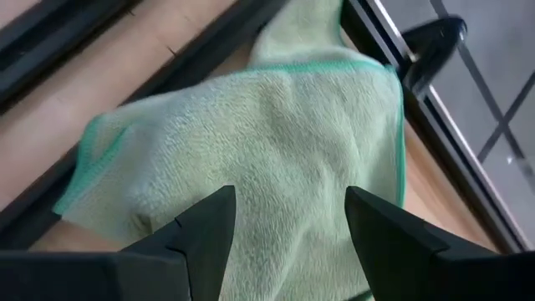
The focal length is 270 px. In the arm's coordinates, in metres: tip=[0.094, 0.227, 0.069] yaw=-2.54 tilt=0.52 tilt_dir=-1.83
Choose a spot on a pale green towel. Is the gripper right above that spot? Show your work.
Pale green towel: at (251, 151)
Where the gripper would land: (264, 189)
Offset right in the picture ≈ -0.006 m
Offset up in the picture ≈ 0.019 m
Picture right, in the arm's axes = (cos(yaw), sin(yaw)) = (cos(-2.54), sin(-2.54)) = (-0.824, -0.566)
Picture up, in the arm's axes = (-sin(yaw), cos(yaw)) = (0.566, -0.824)
Move = offset right · picture right + offset up · picture up = -0.006 · (-0.824, -0.566) + 0.019 · (0.566, -0.824) = (0.016, -0.012) m
Goal = tip + move = (0.094, 0.227) + (0.016, -0.012) = (0.110, 0.215) m
Length of the move = √(0.016² + (-0.012)²) = 0.02000 m
Lined up (within 0.02 m)? 0.02000 ≥ 0.02, so no
